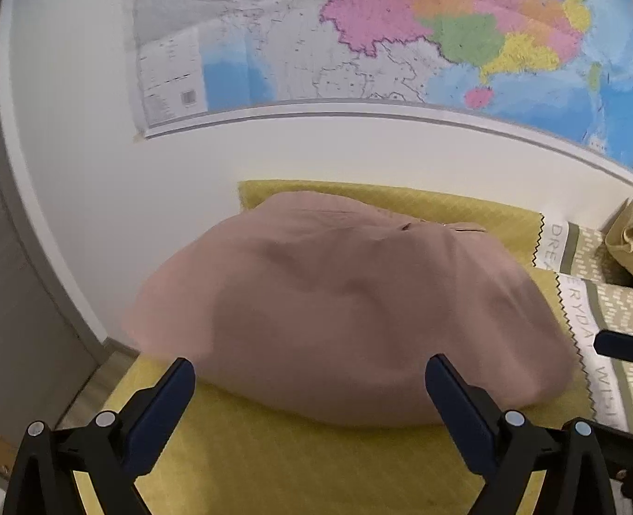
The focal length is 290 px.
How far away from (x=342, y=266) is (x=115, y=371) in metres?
1.241

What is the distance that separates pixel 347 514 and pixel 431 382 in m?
0.101

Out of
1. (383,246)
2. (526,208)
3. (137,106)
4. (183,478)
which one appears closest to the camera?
(183,478)

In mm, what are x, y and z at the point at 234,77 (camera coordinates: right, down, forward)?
(-107, -244, 320)

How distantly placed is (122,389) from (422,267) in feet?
0.870

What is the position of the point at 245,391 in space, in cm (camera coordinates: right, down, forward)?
(-5.0, 9.3, 18.0)

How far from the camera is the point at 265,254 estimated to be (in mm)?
249

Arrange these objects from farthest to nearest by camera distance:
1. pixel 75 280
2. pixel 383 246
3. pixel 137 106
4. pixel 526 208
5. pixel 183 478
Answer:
1. pixel 75 280
2. pixel 137 106
3. pixel 526 208
4. pixel 383 246
5. pixel 183 478

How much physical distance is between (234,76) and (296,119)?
109 mm

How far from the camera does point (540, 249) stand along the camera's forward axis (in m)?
0.304

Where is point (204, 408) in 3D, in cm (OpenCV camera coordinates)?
(-8.1, 10.8, 17.4)

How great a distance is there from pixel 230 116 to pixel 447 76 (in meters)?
0.291

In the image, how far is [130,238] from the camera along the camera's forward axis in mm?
590

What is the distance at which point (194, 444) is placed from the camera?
150 mm

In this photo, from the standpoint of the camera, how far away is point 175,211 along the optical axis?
0.495 m

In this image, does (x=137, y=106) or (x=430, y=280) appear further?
(x=137, y=106)

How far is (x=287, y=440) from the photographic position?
156 millimetres

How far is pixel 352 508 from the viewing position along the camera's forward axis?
0.377 ft

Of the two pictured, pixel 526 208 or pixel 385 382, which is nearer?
pixel 385 382

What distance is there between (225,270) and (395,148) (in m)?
0.247

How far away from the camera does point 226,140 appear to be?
384 millimetres

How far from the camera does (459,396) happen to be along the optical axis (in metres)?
0.076

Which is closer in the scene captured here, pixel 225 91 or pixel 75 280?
pixel 225 91
